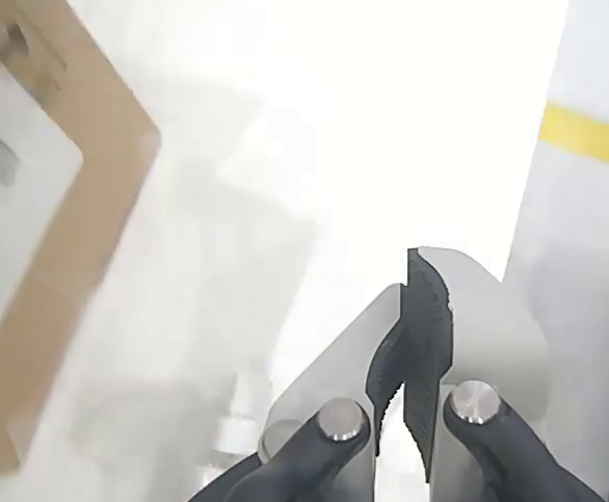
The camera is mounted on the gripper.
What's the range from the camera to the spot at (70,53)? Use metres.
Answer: I'd say 0.277 metres.
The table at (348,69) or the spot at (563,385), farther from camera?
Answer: I'd go with the spot at (563,385).
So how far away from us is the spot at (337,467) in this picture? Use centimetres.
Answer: About 8.0 centimetres from the camera.
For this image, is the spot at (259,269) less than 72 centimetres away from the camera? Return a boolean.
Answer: true
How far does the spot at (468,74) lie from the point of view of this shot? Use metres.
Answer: About 0.373 metres.
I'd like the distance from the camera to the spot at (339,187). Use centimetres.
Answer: Estimated at 35.8 centimetres.
